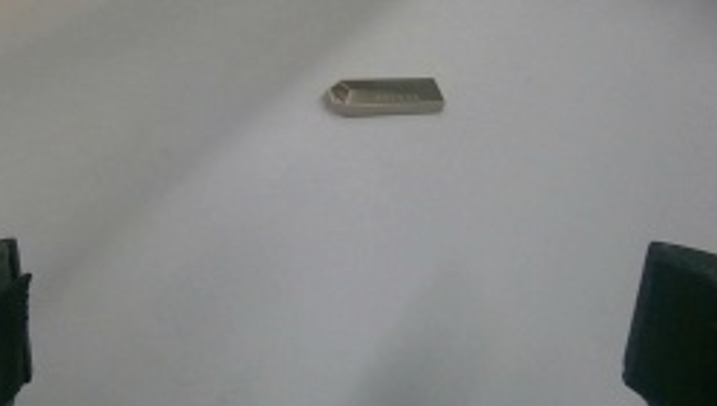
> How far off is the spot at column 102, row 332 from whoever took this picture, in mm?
144 mm
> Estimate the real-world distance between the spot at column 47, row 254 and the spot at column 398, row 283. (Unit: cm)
9.3 cm
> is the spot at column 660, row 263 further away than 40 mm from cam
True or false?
True
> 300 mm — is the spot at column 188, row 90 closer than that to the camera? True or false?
True
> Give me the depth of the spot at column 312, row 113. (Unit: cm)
20.6 cm
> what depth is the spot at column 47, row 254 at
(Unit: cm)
15.2 cm
